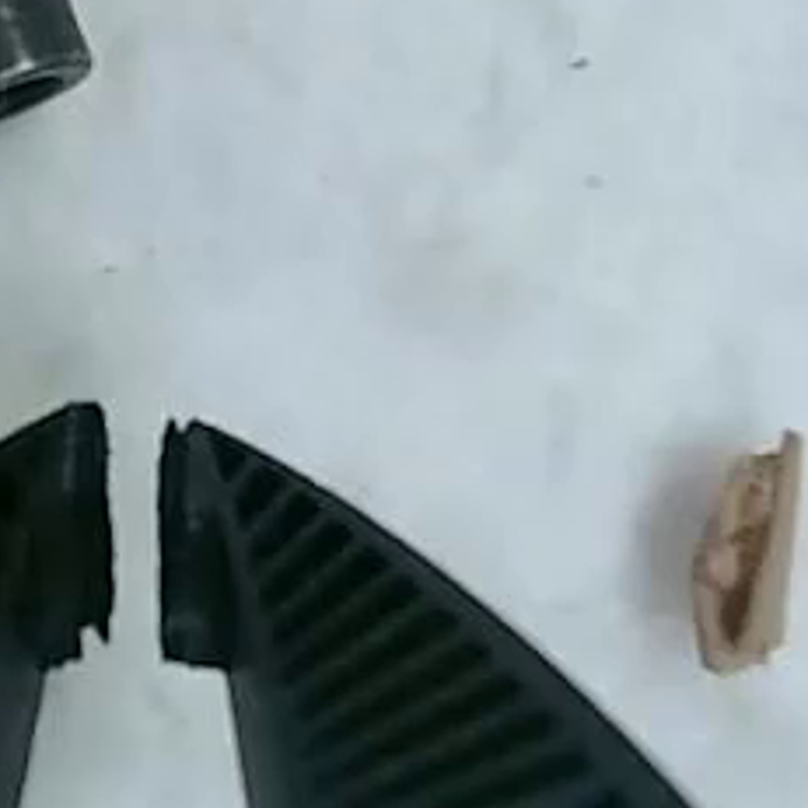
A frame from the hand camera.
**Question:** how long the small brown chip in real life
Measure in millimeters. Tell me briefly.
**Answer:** Looks like 20 millimeters.

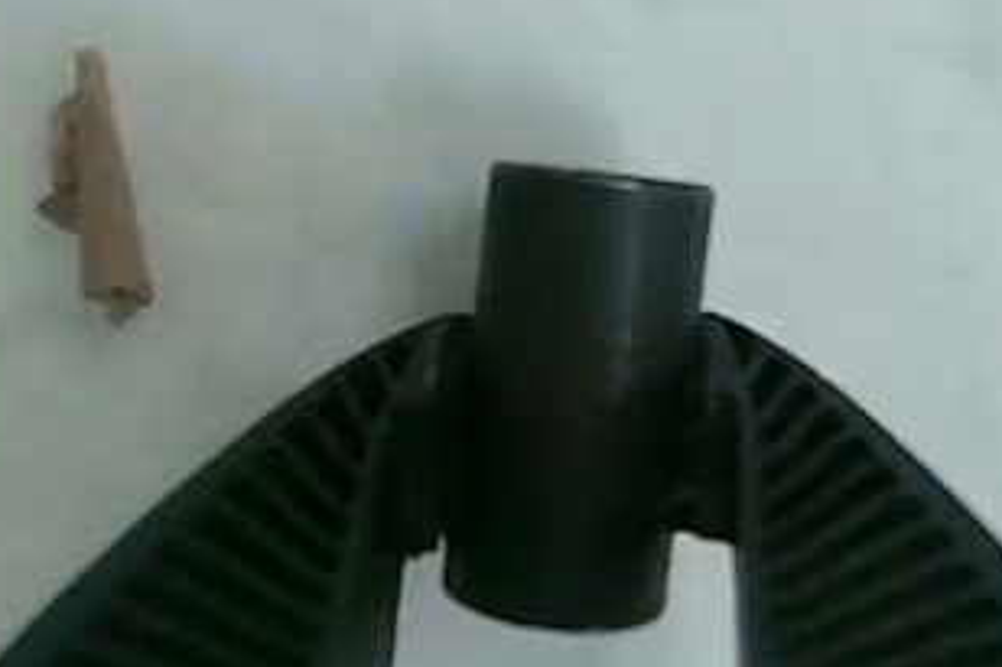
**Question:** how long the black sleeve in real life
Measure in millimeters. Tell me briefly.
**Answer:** Looks like 36 millimeters.

